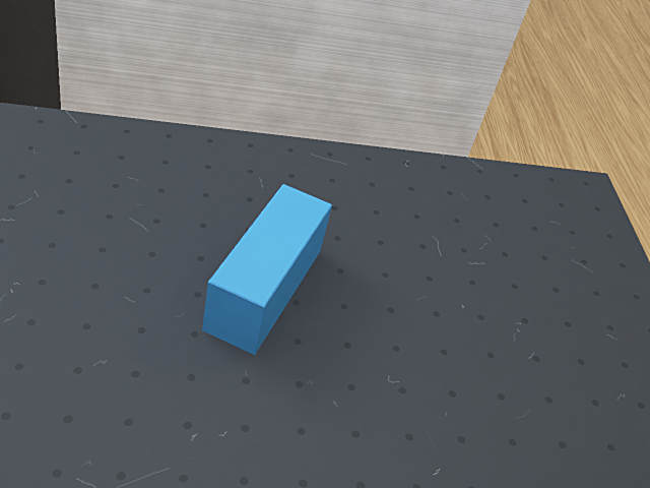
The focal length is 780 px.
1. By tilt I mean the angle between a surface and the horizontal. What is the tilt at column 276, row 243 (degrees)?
0 degrees.
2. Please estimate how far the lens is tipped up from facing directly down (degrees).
46 degrees.
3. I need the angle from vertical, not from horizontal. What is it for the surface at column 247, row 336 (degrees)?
0 degrees.
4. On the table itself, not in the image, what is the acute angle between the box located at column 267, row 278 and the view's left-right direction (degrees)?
67 degrees.
